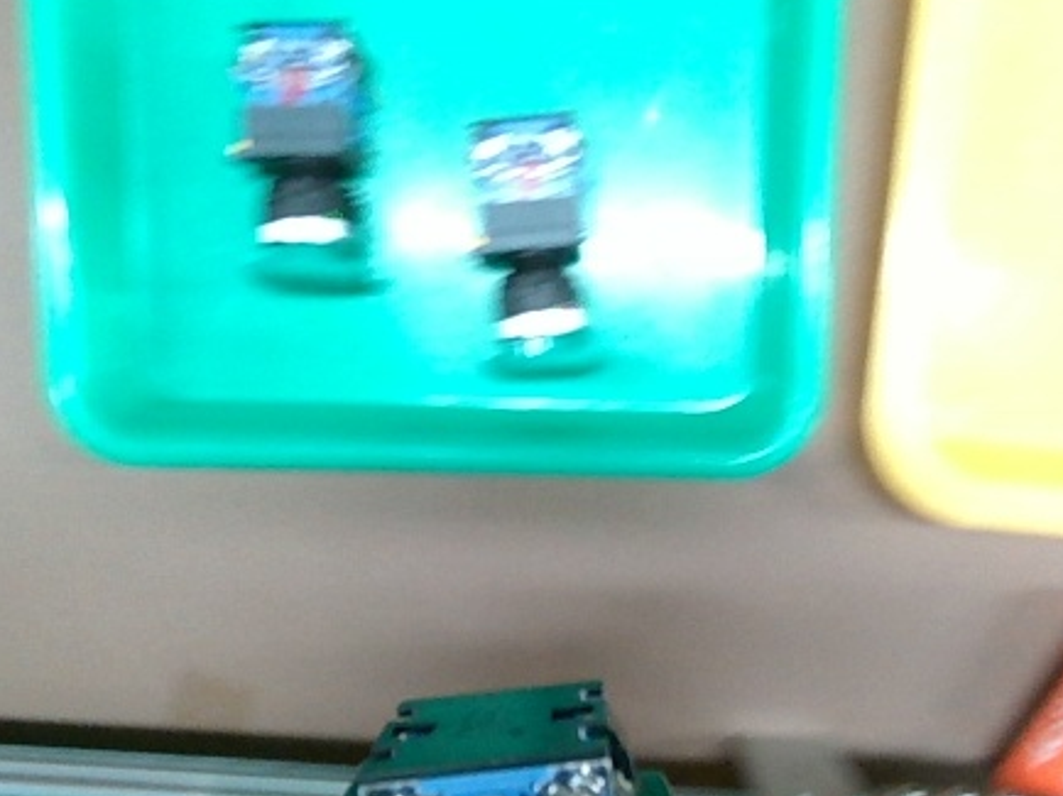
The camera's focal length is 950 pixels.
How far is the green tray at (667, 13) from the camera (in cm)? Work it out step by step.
Physical span ≈ 25.0 cm
Edges: (33, 180), (831, 180)
Span in the image = 831 − 33 = 798 px
Depth = focal length × physical span ÷ span in the image = 950 × 25.0 ÷ 798 = 29.8 cm
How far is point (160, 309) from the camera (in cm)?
32.4
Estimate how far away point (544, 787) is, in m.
0.126
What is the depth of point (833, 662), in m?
0.332
